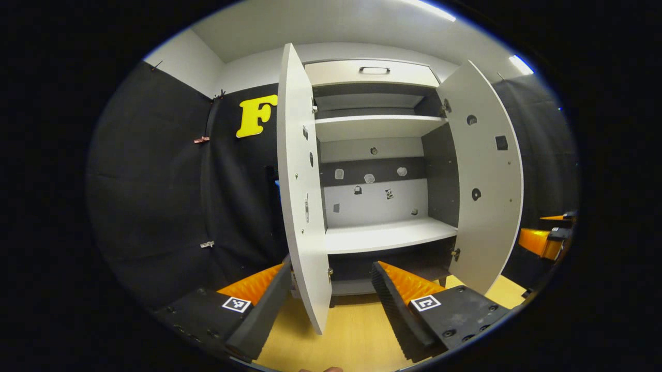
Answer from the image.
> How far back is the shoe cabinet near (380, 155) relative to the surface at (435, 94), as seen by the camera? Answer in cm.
The shoe cabinet near (380, 155) is 28 cm farther back.
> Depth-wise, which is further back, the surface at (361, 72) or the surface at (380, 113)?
The surface at (380, 113) is farther.
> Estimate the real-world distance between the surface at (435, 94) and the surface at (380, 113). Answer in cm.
roughly 29 cm
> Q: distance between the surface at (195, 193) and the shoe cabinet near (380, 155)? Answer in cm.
Approximately 105 cm.
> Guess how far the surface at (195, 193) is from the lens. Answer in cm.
It's 76 cm away.
